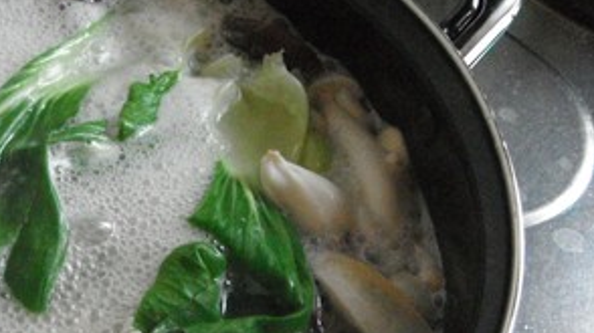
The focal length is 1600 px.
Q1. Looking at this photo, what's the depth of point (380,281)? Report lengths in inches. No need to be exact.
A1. 21 inches

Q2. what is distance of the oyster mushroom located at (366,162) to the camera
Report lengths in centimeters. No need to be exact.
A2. 55 centimeters

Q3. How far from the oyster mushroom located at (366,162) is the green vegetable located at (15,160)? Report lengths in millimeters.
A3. 120 millimeters

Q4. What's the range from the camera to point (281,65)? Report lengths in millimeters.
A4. 563 millimeters

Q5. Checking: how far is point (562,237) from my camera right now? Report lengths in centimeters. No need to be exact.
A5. 60 centimeters

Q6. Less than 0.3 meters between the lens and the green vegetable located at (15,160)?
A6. nope

